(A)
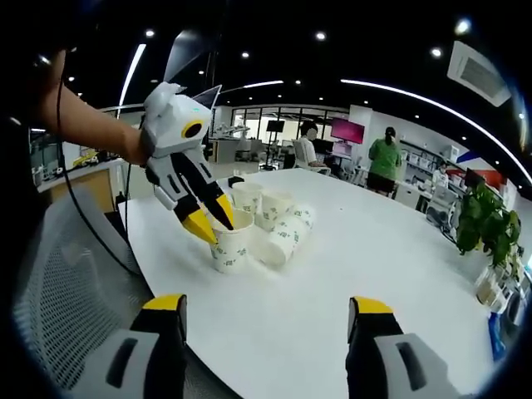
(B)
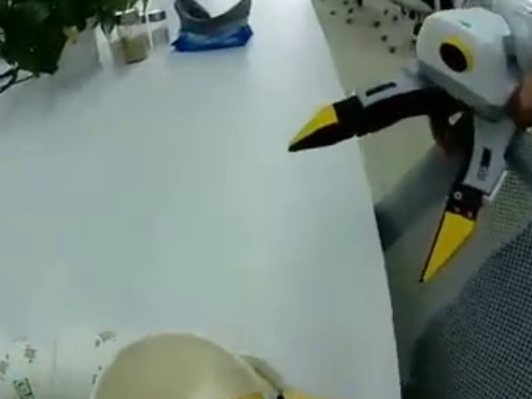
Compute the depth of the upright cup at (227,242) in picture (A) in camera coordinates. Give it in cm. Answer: 24 cm.
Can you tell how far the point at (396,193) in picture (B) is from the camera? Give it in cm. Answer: 34 cm.
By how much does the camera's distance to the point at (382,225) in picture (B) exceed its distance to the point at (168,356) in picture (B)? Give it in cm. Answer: 25 cm.
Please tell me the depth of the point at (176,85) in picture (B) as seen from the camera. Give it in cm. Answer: 57 cm.
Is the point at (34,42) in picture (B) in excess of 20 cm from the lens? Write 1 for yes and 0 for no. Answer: 1
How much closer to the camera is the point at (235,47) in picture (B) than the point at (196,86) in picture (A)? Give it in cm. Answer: 300 cm.
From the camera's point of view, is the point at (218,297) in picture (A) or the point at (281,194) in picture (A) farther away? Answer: The point at (281,194) in picture (A).
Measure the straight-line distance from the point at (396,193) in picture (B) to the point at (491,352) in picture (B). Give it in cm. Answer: 20 cm.
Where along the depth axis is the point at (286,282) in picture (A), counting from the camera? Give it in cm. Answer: 27 cm.
